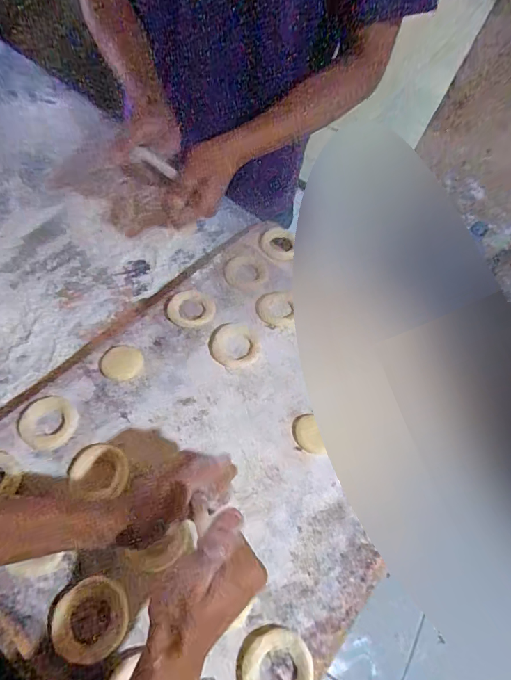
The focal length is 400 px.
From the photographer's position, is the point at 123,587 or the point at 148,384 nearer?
the point at 123,587

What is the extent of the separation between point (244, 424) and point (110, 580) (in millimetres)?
208

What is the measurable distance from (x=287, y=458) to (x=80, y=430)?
24.2 centimetres

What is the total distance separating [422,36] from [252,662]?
802mm

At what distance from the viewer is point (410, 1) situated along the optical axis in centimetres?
49.8

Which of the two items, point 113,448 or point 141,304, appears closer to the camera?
point 113,448

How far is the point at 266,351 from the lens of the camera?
53.3 cm

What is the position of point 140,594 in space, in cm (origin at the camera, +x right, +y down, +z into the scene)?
(-11.1, 24.5, 38.2)

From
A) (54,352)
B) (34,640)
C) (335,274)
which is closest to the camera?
(34,640)

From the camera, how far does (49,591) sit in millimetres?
381

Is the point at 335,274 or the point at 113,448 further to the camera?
the point at 335,274

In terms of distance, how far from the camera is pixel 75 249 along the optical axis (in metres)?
0.622

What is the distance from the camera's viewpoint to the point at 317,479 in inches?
18.33

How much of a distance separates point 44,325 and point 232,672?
46.0cm

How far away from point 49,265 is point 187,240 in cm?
21.5

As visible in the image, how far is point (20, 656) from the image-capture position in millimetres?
355

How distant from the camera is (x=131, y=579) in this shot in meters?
0.385

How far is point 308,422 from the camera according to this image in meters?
0.500

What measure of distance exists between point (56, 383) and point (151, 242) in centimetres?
27.5

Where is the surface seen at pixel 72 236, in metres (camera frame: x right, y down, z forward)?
(-0.292, -0.165, 0.635)

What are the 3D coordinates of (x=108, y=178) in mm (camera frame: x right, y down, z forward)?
(-261, -289, 710)

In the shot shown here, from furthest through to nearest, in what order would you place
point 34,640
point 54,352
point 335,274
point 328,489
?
point 335,274 > point 54,352 > point 328,489 > point 34,640

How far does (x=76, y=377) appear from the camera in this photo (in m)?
0.487
